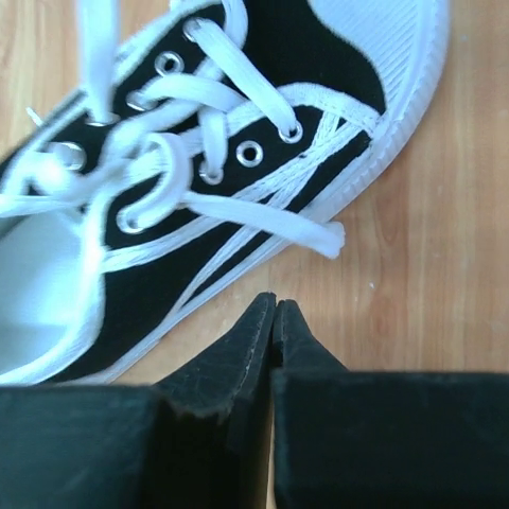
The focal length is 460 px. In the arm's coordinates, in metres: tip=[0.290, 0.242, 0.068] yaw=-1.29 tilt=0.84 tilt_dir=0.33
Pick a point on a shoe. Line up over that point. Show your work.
Shoe: at (234, 121)
Where the gripper would land: (289, 287)
Gap right in the picture ≈ -0.013 m
Gap up in the picture ≈ 0.061 m
Picture right, in the arm's axes = (cos(yaw), sin(yaw)) = (cos(-1.29), sin(-1.29)) = (0.277, -0.961)
Picture up, in the arm's axes = (-sin(yaw), cos(yaw)) = (0.961, 0.277)
Move = gap right × picture right + gap up × picture up = -0.013 × (0.277, -0.961) + 0.061 × (0.961, 0.277) = (0.055, 0.029) m
Goal = tip + move = (0.290, 0.242) + (0.055, 0.029) = (0.345, 0.271) m
Distance to move = √(0.055² + 0.029²) = 0.062 m
Lined up before the move (within 0.02 m)? 0.062 ≥ 0.02, so no
